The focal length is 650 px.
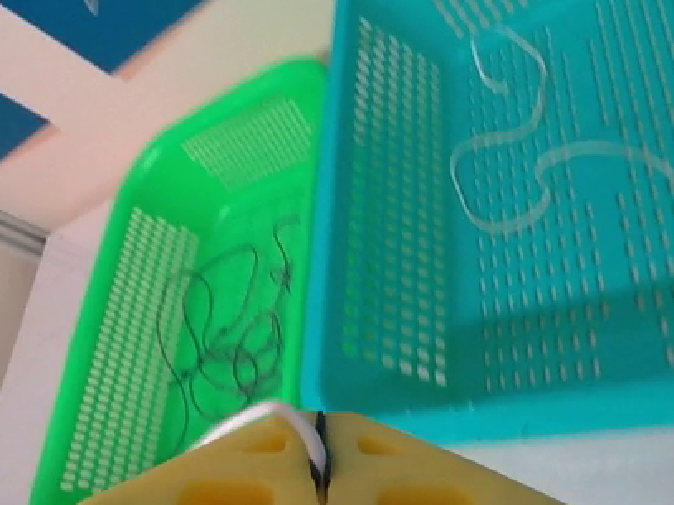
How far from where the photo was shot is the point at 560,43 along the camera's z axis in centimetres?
44.0

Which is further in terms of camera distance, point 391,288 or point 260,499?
point 391,288

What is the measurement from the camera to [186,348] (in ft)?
1.891

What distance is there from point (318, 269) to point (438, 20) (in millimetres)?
238

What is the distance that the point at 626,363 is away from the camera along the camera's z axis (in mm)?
334

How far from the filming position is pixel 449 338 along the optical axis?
15.72 inches

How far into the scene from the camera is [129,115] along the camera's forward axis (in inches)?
28.17

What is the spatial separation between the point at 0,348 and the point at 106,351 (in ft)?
1.527

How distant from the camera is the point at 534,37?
460mm

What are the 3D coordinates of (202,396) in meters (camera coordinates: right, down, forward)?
(-0.111, 0.119, 0.543)

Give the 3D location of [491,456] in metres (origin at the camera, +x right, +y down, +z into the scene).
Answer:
(0.085, 0.112, 0.368)

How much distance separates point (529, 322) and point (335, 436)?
0.318 metres

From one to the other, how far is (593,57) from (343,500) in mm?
416

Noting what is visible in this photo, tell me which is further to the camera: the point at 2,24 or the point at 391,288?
the point at 2,24

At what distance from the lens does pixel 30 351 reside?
819 mm

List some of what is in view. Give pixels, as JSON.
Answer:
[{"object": "pale cable", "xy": [262, 411]}]

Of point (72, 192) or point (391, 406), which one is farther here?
point (72, 192)

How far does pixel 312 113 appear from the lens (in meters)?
0.513
